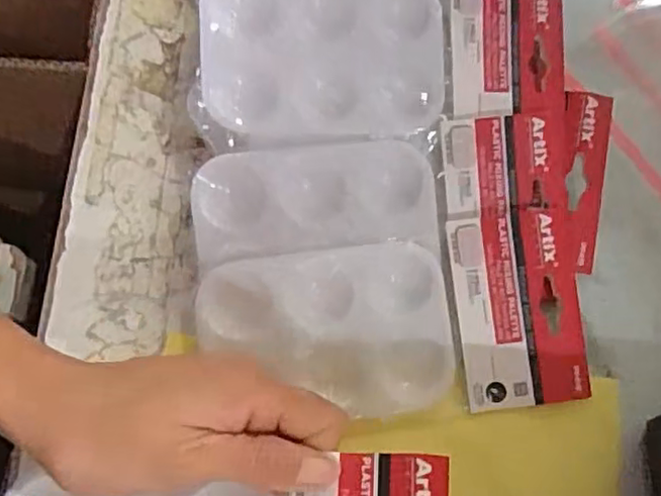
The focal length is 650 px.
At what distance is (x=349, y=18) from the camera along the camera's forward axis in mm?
356

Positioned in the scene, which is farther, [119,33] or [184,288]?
[119,33]

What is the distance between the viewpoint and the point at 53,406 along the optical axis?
0.229 meters

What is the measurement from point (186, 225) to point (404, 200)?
0.123 metres

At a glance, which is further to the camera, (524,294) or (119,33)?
(119,33)

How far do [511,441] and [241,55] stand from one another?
0.781ft

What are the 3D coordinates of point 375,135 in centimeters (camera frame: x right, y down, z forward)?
(2.5, -5.7, 34.4)

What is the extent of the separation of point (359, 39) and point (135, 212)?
154 millimetres

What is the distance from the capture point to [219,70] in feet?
1.124

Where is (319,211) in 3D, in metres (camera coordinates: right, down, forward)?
(-0.004, -0.018, 0.340)

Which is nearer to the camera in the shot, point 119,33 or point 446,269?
point 446,269

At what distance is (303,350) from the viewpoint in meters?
0.321

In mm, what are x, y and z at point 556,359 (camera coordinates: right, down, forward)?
(117, 57, 319)

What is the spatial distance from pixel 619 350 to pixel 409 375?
116 mm

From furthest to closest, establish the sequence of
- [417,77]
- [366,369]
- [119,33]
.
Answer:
[119,33]
[417,77]
[366,369]

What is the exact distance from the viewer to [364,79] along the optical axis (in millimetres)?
349

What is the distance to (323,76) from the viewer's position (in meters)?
0.349

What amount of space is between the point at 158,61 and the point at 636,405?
1.115 feet

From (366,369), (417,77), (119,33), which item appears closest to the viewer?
(366,369)

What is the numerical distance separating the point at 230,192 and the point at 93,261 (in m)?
0.087

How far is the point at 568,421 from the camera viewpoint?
12.29 inches

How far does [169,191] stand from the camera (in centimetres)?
38.4

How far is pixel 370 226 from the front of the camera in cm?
33.8
